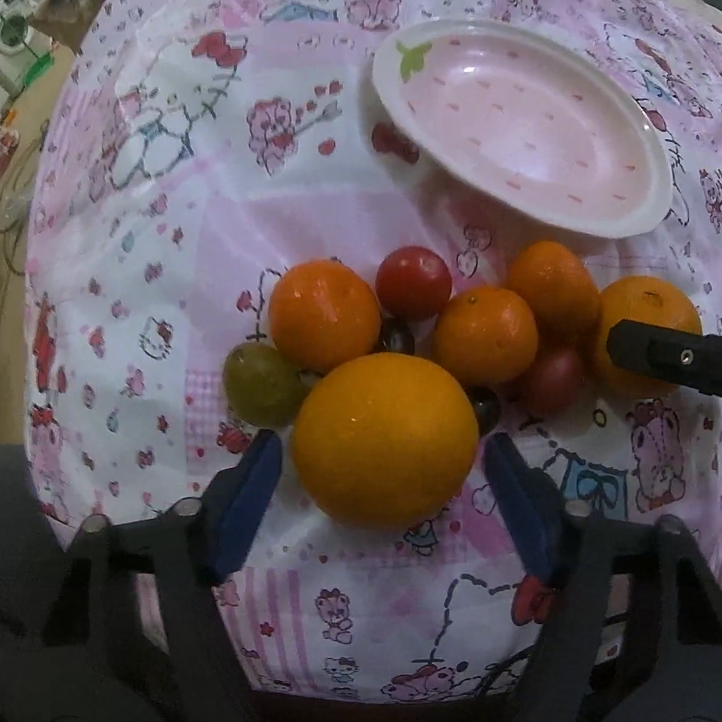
Q1. How wide should I open the fingers to get around the large round orange?
A: 107 mm
B: 58 mm
A1. B

Q2. How far is the large round orange from where the picture was taken?
A: 93 mm
B: 50 mm
C: 27 mm
A2. A

Q3. What's the straight distance from the large round orange located at (386, 440) over to the green grape located at (263, 386)?
A: 51 mm
B: 84 mm
A3. A

Q4. Which is the more faraway one, the pink strawberry-patterned ceramic plate or the green grape?
A: the green grape
B: the pink strawberry-patterned ceramic plate
A4. B

